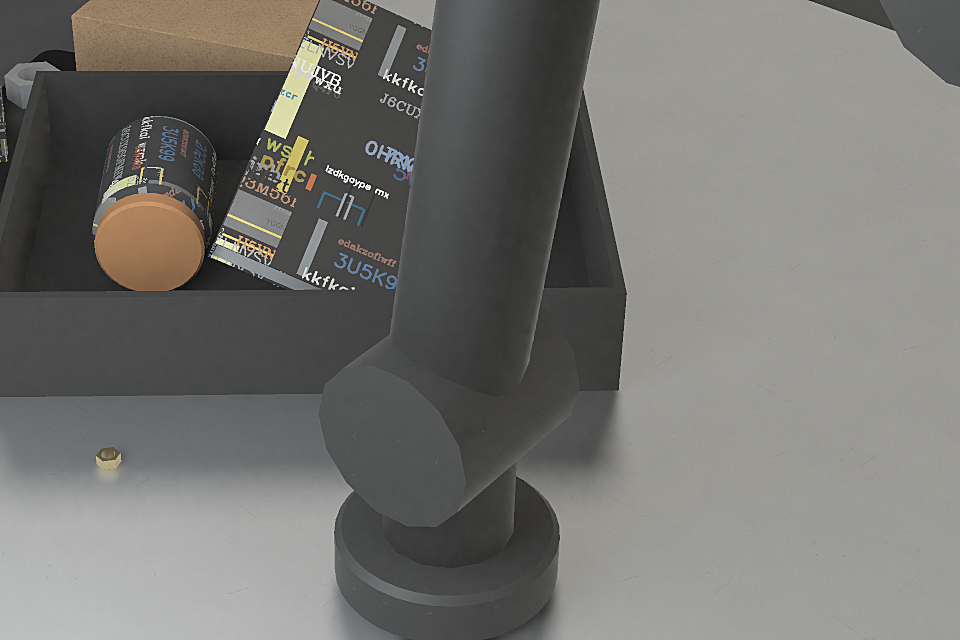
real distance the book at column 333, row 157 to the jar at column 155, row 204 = 0.12 meters.
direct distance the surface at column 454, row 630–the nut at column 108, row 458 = 0.26 meters.
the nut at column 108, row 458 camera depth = 1.20 meters.
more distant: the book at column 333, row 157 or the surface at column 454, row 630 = The book at column 333, row 157.
